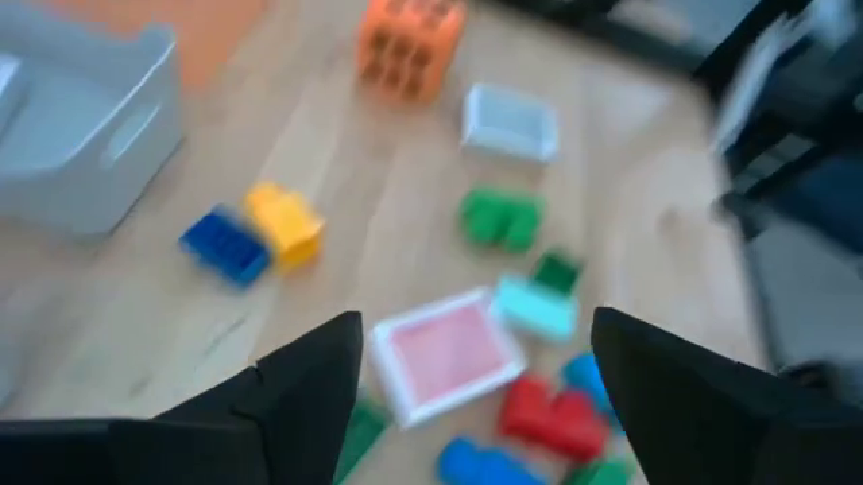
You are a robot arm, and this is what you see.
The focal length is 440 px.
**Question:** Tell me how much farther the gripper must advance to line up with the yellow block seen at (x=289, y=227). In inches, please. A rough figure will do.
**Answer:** 7 in.

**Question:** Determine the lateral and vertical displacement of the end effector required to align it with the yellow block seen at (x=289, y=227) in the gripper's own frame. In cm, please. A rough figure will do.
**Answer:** Left by 11 cm; down by 3 cm.

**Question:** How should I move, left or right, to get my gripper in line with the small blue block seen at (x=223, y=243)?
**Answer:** Left.

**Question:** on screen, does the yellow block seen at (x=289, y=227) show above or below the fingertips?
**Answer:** Above.

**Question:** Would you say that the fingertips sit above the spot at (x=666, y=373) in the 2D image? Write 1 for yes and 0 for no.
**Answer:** 1.

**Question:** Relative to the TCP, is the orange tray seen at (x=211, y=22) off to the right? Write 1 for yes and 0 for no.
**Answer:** 0

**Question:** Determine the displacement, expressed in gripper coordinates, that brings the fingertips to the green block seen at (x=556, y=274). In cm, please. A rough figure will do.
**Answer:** Right by 8 cm; down by 8 cm; forward by 22 cm.

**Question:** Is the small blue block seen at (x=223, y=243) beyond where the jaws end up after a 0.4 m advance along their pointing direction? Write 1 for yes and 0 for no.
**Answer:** 0

